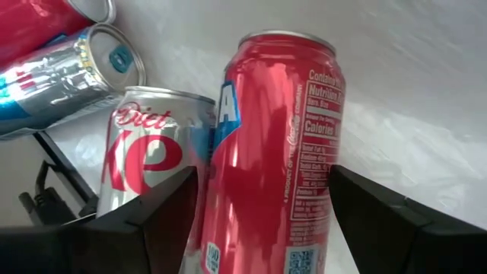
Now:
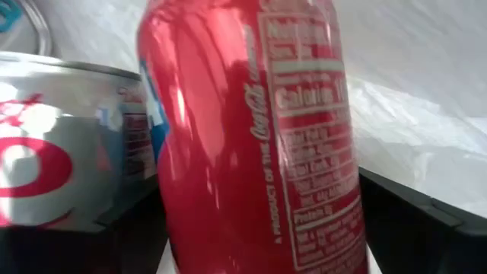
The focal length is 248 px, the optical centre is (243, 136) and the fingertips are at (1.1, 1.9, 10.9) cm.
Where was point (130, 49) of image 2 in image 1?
[201, 82]
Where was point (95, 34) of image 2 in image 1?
[175, 71]
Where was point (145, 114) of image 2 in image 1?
[219, 125]
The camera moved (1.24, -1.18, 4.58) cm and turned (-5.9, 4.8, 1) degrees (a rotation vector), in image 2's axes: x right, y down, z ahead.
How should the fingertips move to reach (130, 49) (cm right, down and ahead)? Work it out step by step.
In image 1: (201, 82)
Lens distortion: small
Without the rotation = (201, 82) rotated by (5.9, -4.8, -1) degrees = (176, 54)
Parallax in x = 176 − 130 = 46 px
Pixels from centre = 176 − 243 = -67 px
Depth = (focal length × move right − pixels from centre × move ahead) ÷ parallax = (248 × 1.24 − (-67) × 4.58) ÷ 46 = (307.52 − (-306.86)) ÷ 46 = 614.38 ÷ 46 = 13.4 cm
Right of the camera = (x − centre x) × depth ÷ focal length = (130 − 243) × 13.4 ÷ 248 = -6.1 cm
Down from the camera = (y − centre y) × depth ÷ focal length = (49 − 136) × 13.4 ÷ 248 = -4.7 cm
From the fingertips = (right, down, depth) − fingertips = (-6.1, -4.7, 13.4) − (1.1, 1.9, 10.9) = (-7.2, -6.6, 2.5) cm
Between the fingers? no
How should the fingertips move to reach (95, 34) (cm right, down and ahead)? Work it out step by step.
In image 1: (175, 71)
Lens distortion: small
Without the rotation = (175, 71) rotated by (5.9, -4.8, -1) degrees = (148, 42)
Parallax in x = 148 − 95 = 53 px
Pixels from centre = 148 − 243 = -95 px
Depth = (focal length × move right − pixels from centre × move ahead) ÷ parallax = (248 × 1.24 − (-95) × 4.58) ÷ 53 = (307.52 − (-435.1)) ÷ 53 = 742.62 ÷ 53 = 14.0 cm
Right of the camera ≈ -8.5 cm
Down from the camera ≈ -5.9 cm
From the fingertips = (right, down, depth) − fingertips = (-8.5, -5.9, 14.0) − (1.1, 1.9, 10.9) = (-9.6, -7.8, 3.1) cm
Between the fingers? no
